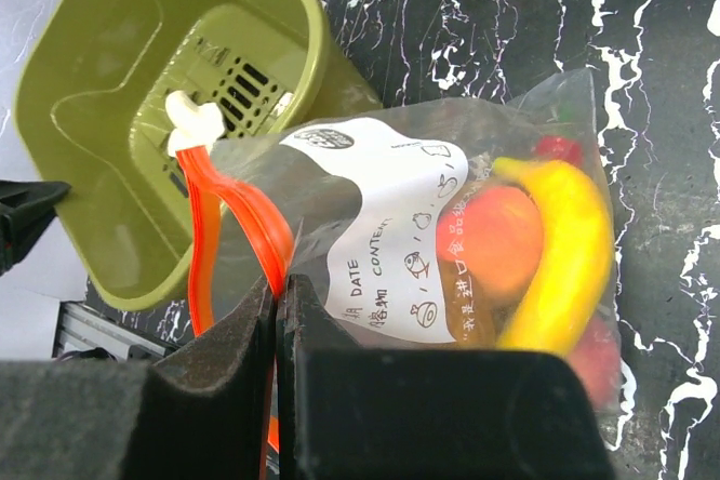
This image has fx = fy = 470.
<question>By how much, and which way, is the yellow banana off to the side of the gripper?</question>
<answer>Right 13.6 cm.</answer>
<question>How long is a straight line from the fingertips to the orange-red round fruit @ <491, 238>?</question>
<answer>13.8 cm.</answer>
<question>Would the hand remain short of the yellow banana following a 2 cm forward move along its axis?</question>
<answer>Yes.</answer>
